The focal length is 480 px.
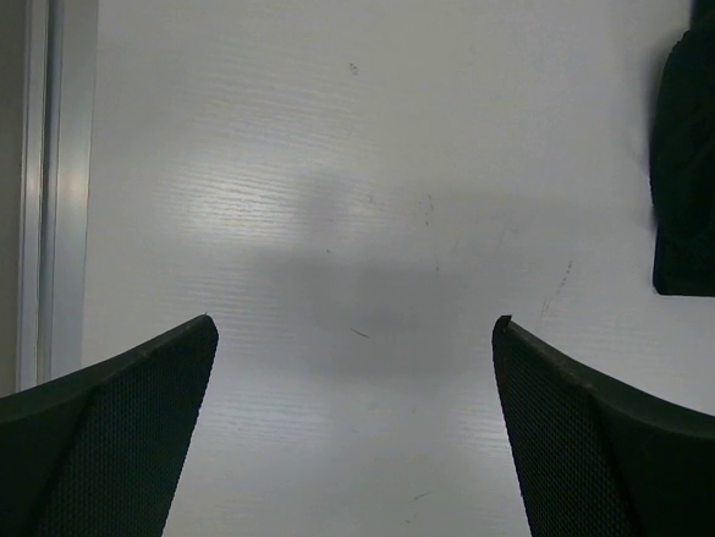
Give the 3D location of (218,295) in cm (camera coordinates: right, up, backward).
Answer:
(-9.0, -1.7, -31.1)

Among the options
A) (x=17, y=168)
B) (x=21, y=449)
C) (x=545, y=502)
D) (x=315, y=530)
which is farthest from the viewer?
(x=315, y=530)

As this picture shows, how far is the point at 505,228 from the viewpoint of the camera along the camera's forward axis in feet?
1.053

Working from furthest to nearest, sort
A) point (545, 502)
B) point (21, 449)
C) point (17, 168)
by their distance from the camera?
point (17, 168) > point (545, 502) > point (21, 449)

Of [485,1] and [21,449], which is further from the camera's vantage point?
[485,1]

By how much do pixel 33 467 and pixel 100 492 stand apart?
0.068ft

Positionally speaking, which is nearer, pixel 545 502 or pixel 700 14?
pixel 545 502

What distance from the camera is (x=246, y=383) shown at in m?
0.318

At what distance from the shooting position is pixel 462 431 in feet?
1.092

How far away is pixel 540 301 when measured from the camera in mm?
328

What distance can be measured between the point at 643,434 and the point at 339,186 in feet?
0.860

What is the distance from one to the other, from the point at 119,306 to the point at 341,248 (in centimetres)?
14.7

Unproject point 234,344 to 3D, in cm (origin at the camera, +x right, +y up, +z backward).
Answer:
(-8.1, -5.0, -31.5)

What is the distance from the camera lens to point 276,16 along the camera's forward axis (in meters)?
0.296

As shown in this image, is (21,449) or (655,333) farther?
(655,333)

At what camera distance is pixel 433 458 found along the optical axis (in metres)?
0.333

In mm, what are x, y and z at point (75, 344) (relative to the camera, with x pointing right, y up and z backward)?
(-181, -49, -308)

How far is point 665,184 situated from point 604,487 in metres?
0.312

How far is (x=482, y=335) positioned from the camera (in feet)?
1.073

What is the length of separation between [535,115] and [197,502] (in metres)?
0.347

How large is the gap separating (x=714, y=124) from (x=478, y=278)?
183 mm

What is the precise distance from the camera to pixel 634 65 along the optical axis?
317 millimetres

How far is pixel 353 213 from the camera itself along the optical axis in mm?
312
